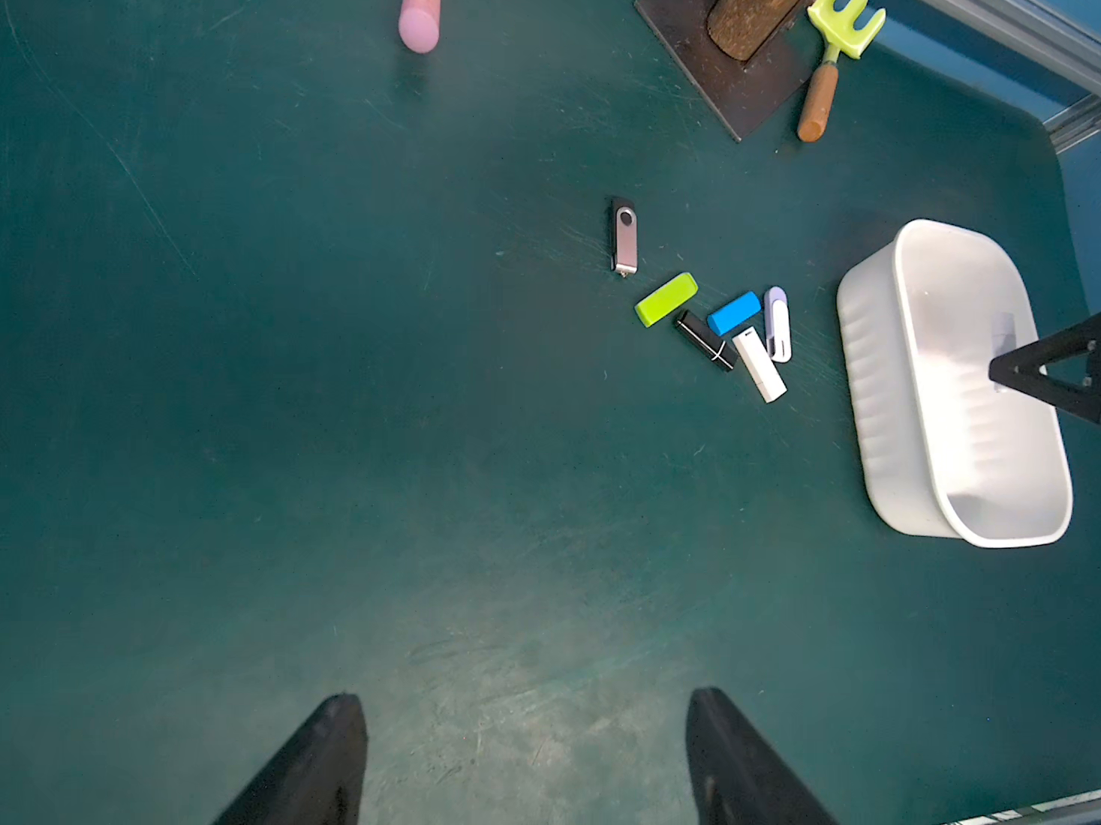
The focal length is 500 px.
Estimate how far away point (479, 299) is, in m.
0.33
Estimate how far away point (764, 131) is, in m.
0.45
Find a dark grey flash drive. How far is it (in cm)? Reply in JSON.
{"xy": [626, 223], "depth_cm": 37.0}
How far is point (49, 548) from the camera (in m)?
0.23
